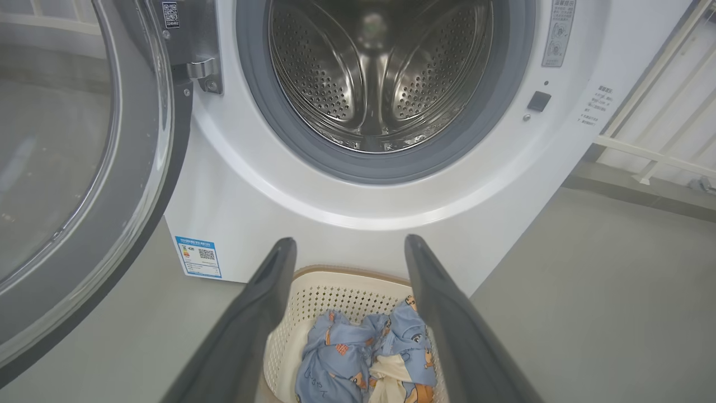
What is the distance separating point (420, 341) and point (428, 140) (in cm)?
31.2

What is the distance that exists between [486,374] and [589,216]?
137.7 cm

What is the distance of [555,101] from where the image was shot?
33.4 centimetres

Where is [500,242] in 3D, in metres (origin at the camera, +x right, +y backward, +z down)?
(0.247, -0.469, 0.079)

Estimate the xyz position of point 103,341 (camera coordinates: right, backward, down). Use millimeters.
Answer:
(-415, -432, 238)

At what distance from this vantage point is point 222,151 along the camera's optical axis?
0.37 meters

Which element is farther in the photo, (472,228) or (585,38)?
(472,228)

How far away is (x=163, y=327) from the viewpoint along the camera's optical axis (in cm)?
47.0

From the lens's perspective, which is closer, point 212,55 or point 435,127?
point 212,55

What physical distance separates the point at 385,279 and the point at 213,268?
0.32 m

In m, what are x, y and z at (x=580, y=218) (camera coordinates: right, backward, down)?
(0.885, -1.060, 0.086)

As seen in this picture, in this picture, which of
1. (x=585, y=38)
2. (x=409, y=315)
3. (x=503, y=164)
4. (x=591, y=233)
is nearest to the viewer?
(x=585, y=38)

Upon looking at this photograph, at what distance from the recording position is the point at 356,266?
50.6cm

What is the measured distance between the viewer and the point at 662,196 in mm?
1204

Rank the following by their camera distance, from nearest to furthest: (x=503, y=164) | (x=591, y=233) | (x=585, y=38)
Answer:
(x=585, y=38), (x=503, y=164), (x=591, y=233)

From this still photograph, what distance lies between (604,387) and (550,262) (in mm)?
345

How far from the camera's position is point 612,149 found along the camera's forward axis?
133.8cm

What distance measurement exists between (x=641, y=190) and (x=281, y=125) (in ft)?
5.48

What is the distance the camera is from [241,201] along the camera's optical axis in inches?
16.26

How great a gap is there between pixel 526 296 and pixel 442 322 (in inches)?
30.44

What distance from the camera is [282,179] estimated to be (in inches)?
16.08

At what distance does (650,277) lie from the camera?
0.85 m

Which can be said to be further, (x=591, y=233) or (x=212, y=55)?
(x=591, y=233)
